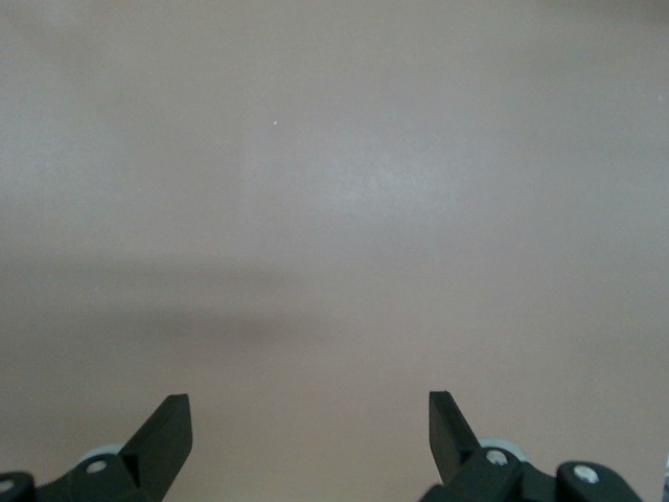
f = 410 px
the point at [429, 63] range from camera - 606 millimeters.
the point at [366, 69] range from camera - 602 millimeters.
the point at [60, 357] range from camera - 611 millimeters.
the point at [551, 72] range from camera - 617 millimeters.
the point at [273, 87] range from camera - 596 millimeters.
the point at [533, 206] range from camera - 639 millimeters.
